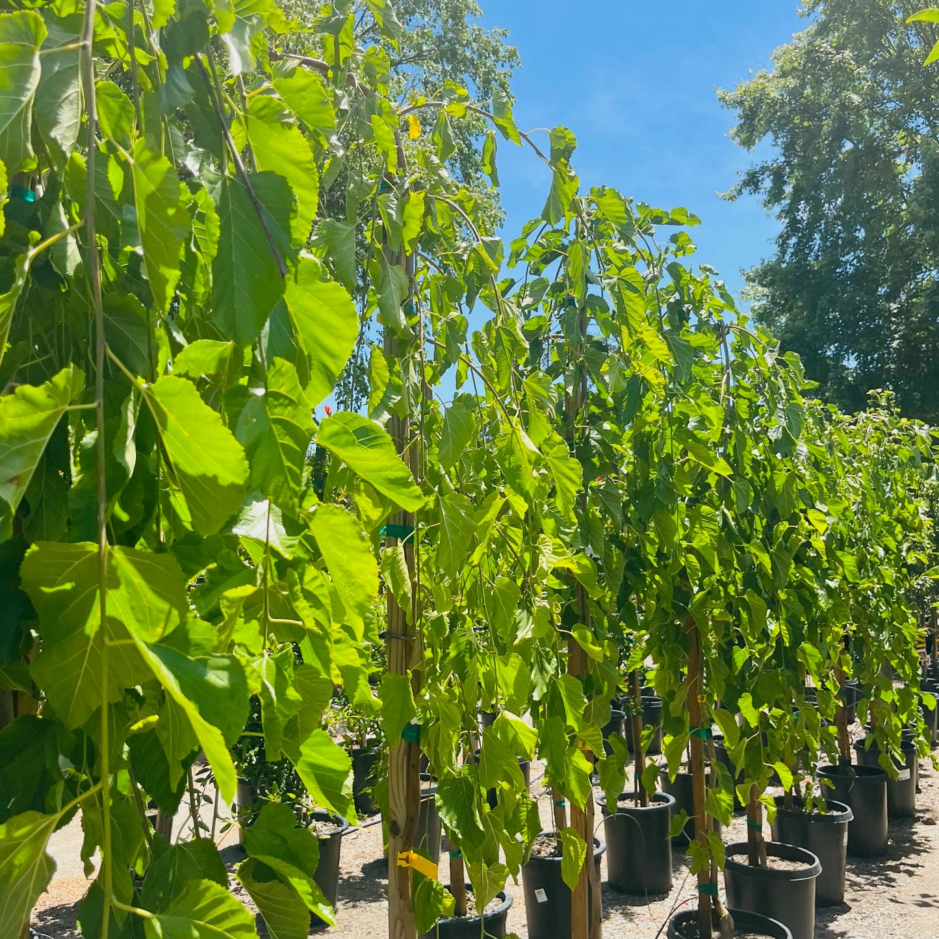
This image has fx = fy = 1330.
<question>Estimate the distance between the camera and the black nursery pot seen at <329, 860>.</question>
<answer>Approximately 3.97 m.</answer>
